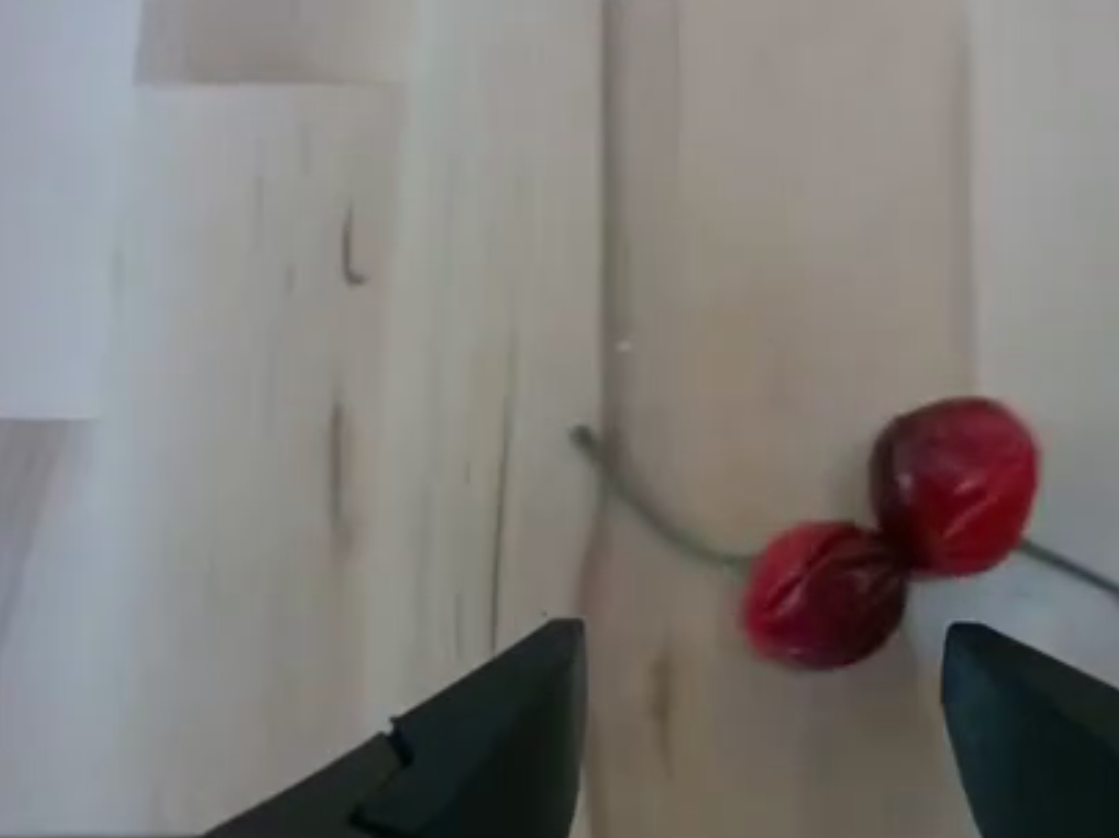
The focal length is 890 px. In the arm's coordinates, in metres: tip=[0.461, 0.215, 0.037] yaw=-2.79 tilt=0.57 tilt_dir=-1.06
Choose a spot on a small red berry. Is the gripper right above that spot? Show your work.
Small red berry: pixel (823, 605)
Where the gripper would land: (769, 661)
Gap right in the picture ≈ 0.007 m
Gap up in the picture ≈ 0.006 m
Picture right, in the arm's axes = (cos(yaw), sin(yaw)) = (cos(-2.79), sin(-2.79)) = (-0.939, -0.344)
Picture up, in the arm's axes = (-sin(yaw), cos(yaw)) = (0.344, -0.939)
Move = gap right × picture right + gap up × picture up = 0.007 × (-0.939, -0.344) + 0.006 × (0.344, -0.939) = (-0.005, -0.008) m
New position = tip + move = (0.461, 0.215) + (-0.005, -0.008) = (0.456, 0.207) m
Length of the move = √((-0.005)² + (-0.008)²) = 0.009 m
Lined up (within 0.02 m)? 0.009 < 0.02, so yes
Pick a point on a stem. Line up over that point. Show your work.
Stem: pixel (584, 438)
Where the gripper would land: (769, 661)
Gap right in the picture ≈ -0.027 m
Gap up in the picture ≈ 0.032 m
Picture right, in the arm's axes = (cos(yaw), sin(yaw)) = (cos(-2.79), sin(-2.79)) = (-0.939, -0.344)
Picture up, in the arm's axes = (-sin(yaw), cos(yaw)) = (0.344, -0.939)
Move = gap right × picture right + gap up × picture up = -0.027 × (-0.939, -0.344) + 0.032 × (0.344, -0.939) = (0.036, -0.021) m
New position = tip + move = (0.461, 0.215) + (0.036, -0.021) = (0.497, 0.194) m
Length of the move = √(0.036² + (-0.021)²) = 0.042 m
Lined up to begin with (within 0.02 m)? 0.042 ≥ 0.02, so no
